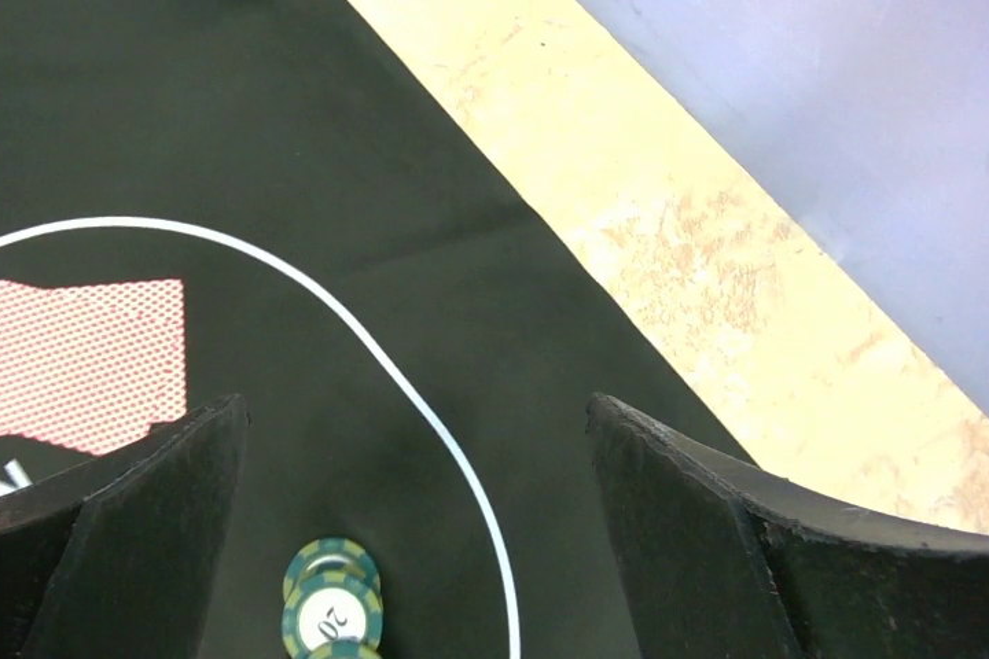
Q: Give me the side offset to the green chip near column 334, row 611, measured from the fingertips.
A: left by 32 mm
